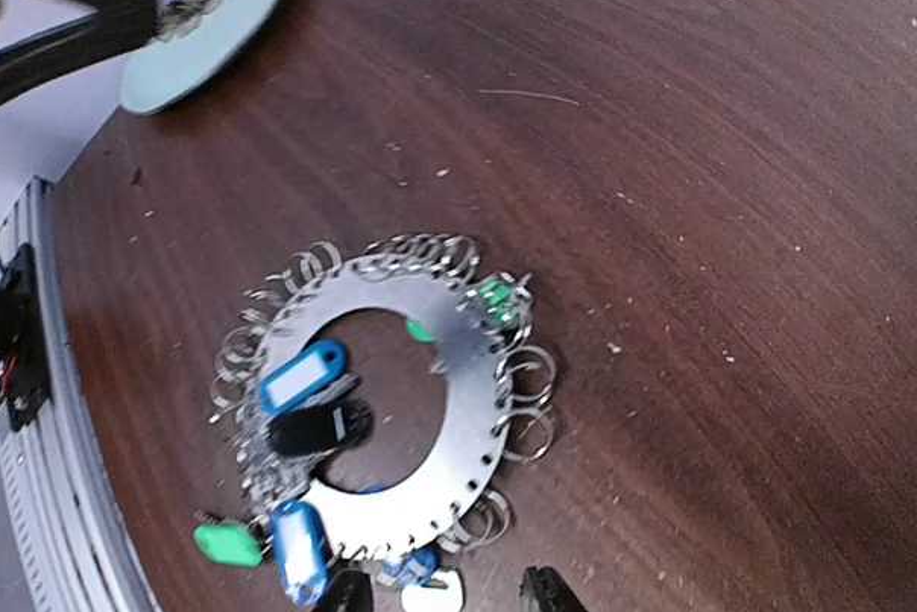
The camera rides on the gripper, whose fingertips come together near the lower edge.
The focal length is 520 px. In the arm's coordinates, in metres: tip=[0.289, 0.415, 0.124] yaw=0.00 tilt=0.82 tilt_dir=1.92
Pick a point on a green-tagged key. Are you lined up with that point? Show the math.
Green-tagged key: pixel (226, 544)
Going straight down, the gripper lands at: (539, 543)
Offset right in the picture ≈ -0.152 m
Offset up in the picture ≈ -0.008 m
Picture right, in the arm's axes = (cos(yaw), sin(yaw)) = (cos(0.00), sin(0.00)) = (1.000, 0.000)
Picture up, in the arm's axes = (-sin(yaw), cos(yaw)) = (0.000, 1.000)
Move = offset right · picture right + offset up · picture up = -0.152 · (1.000, 0.000) + (-0.008) · (0.000, 1.000) = (-0.152, -0.008) m
Goal = tip + move = (0.289, 0.415) + (-0.152, -0.008) = (0.137, 0.407) m
Length of the move = √((-0.152)² + (-0.008)²) = 0.152 m
Lined up (within 0.02 m)? 0.152 ≥ 0.02, so no
